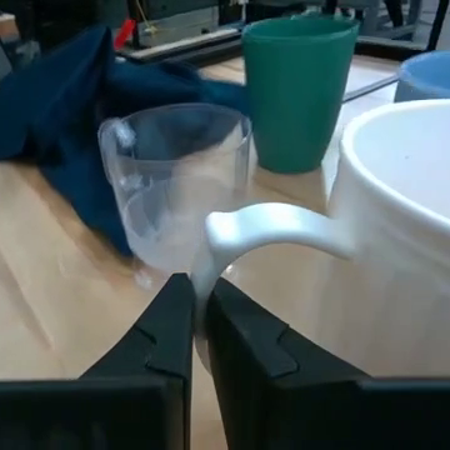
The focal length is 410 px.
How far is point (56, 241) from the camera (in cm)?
27.6
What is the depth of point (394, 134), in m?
0.116
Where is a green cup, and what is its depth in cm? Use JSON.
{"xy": [300, 48], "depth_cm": 25.4}
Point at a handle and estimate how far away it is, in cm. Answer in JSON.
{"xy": [264, 224], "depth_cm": 8.9}
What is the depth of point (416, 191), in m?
0.122
